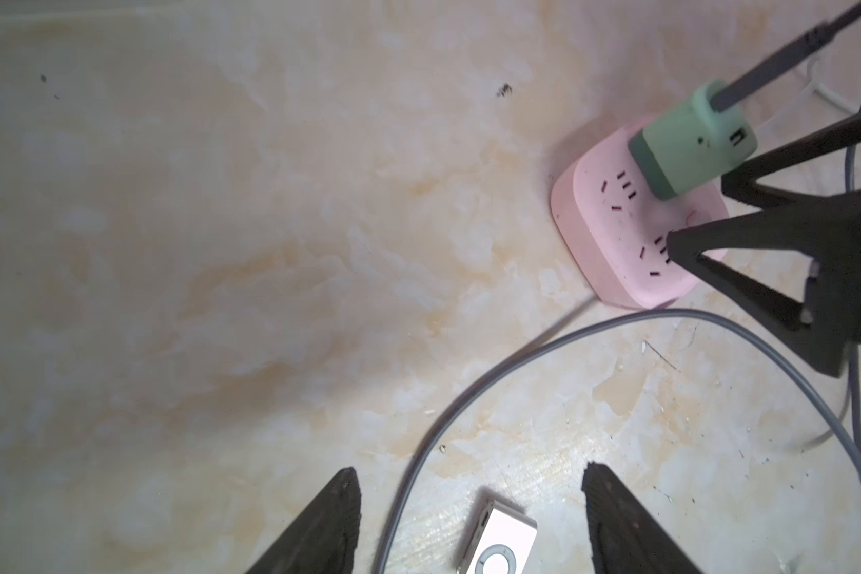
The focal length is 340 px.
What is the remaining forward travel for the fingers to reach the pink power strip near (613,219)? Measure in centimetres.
About 12.9cm
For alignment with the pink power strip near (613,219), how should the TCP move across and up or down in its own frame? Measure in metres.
Right 0.081m and up 0.036m
